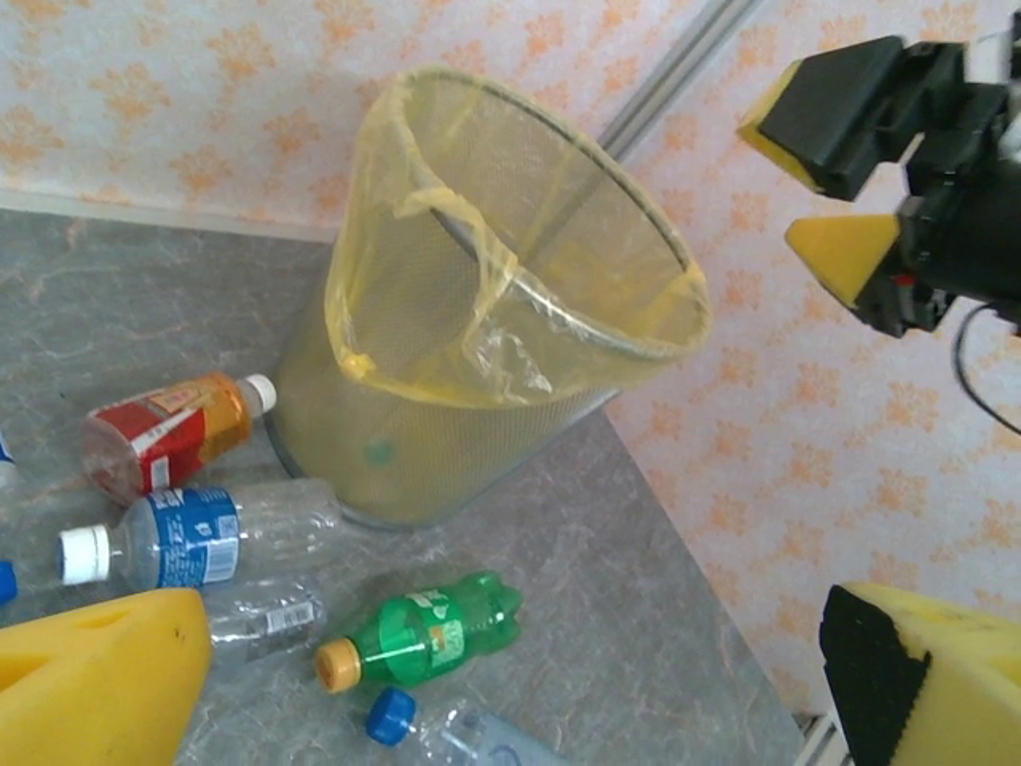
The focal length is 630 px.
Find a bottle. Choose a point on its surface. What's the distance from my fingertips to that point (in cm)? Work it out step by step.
Where the fingertips would meet: pixel (510, 616), depth ≈ 9.4 cm
Bottle: pixel (423, 634), depth ≈ 42.2 cm
Ahead = object depth - fingertip depth = 42.2 - 9.4 = 32.8 cm
Right of the fingertips ≈ -5.5 cm
Down from the fingertips ≈ 13.4 cm
Distance = √(ahead² + right² + down²) = √(32.8² + (-5.5)² + 13.4²) = 35.9 cm
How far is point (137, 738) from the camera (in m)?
0.08
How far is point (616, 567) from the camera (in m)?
0.67
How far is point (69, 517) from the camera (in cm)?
39.2
